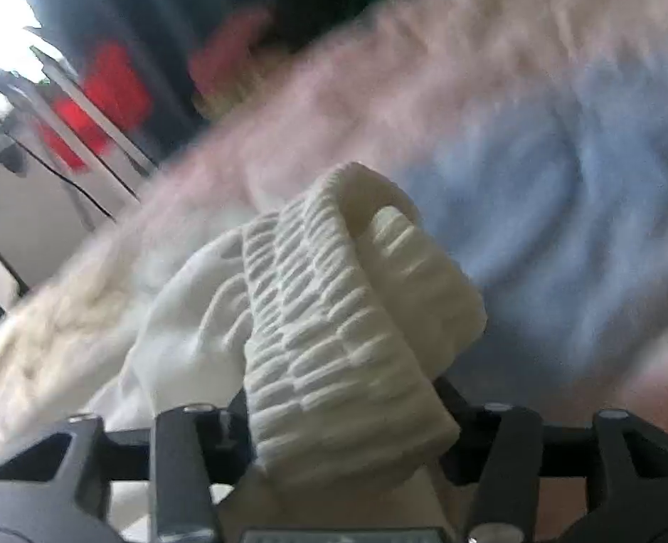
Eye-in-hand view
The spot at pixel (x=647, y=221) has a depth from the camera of 0.20 meters.
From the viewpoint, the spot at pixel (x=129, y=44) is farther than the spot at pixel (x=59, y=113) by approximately 0.36 meters.
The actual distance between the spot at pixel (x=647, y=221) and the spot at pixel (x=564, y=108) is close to 0.12 meters.
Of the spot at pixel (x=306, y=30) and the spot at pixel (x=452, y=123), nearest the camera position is the spot at pixel (x=452, y=123).
